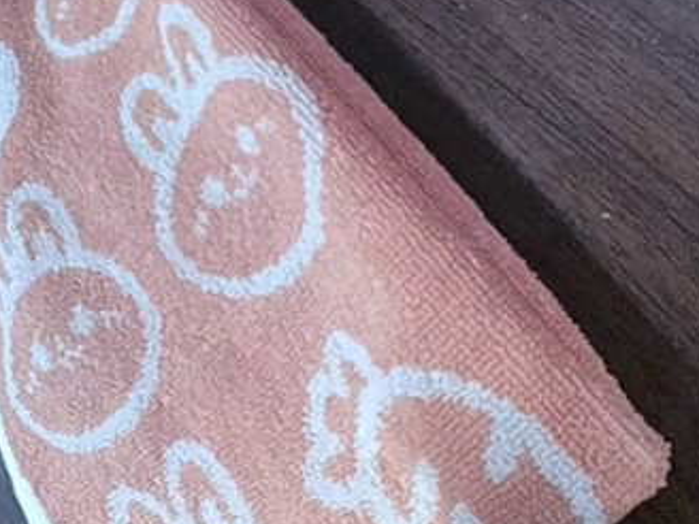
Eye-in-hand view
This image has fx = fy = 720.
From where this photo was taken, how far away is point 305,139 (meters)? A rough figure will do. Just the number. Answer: 0.14
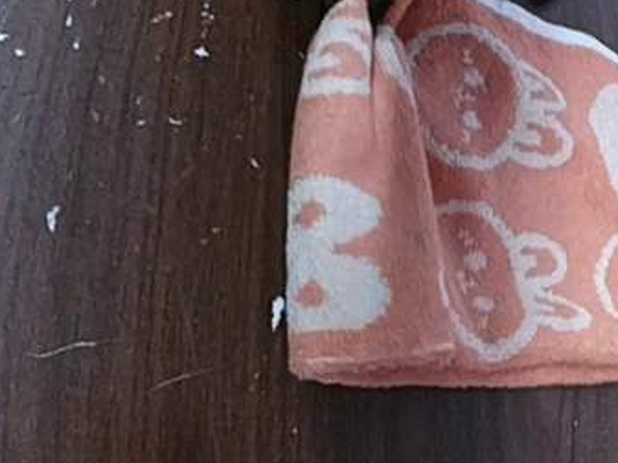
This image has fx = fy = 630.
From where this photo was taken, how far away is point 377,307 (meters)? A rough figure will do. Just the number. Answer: 0.14
